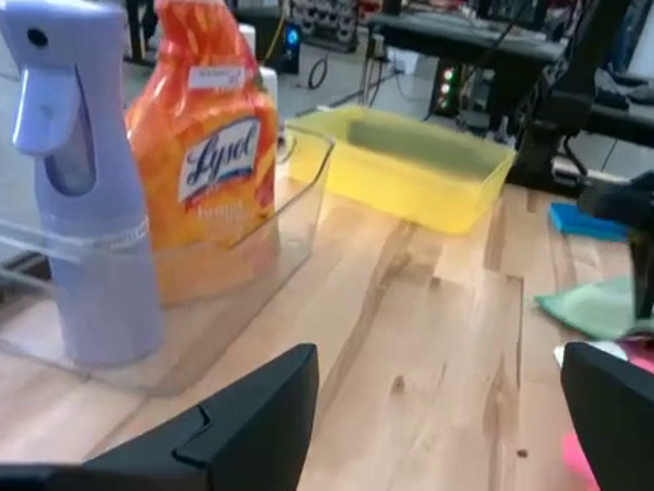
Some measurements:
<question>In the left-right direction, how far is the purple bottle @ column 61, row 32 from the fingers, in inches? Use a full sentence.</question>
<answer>Measured left/right from the fingertips, the purple bottle @ column 61, row 32 sits 6.1 inches to the left.</answer>
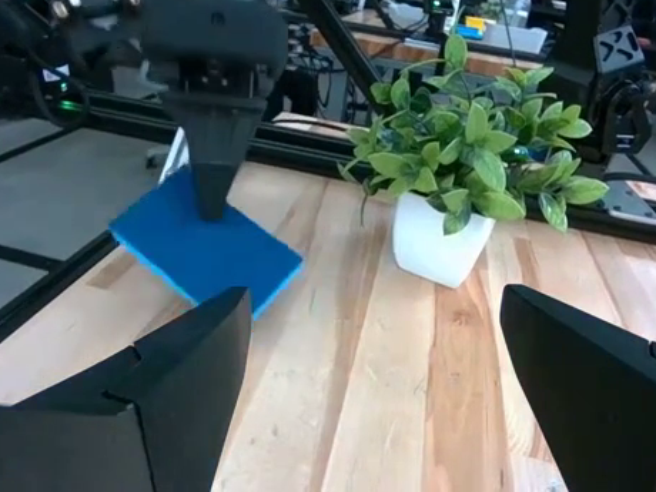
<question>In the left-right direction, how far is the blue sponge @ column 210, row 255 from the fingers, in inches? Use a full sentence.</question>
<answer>Measured left/right from the fingertips, the blue sponge @ column 210, row 255 sits 3.5 inches to the left.</answer>
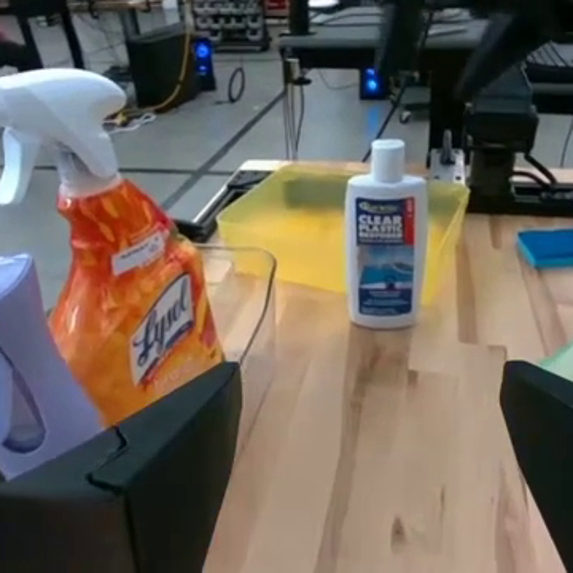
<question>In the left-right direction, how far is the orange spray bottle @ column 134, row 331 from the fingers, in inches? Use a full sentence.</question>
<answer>Measured left/right from the fingertips, the orange spray bottle @ column 134, row 331 sits 5.0 inches to the left.</answer>
